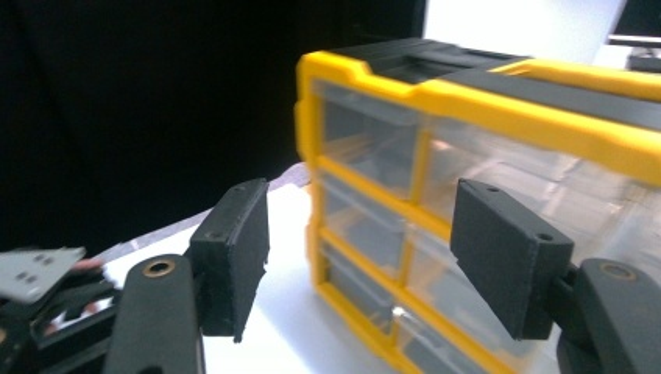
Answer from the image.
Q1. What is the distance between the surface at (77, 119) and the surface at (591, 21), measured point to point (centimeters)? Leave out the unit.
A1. 172.2

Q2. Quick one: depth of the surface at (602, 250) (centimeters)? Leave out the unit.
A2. 17.3

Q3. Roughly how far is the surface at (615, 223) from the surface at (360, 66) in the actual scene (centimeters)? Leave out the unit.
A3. 19.4

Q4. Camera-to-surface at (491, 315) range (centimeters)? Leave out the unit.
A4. 25.2

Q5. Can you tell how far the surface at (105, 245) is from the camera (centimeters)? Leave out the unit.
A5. 120.6

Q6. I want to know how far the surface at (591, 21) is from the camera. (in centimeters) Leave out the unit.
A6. 117.1

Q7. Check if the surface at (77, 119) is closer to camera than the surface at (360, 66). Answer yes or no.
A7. no

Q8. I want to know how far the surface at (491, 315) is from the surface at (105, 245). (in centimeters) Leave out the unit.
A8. 133.4

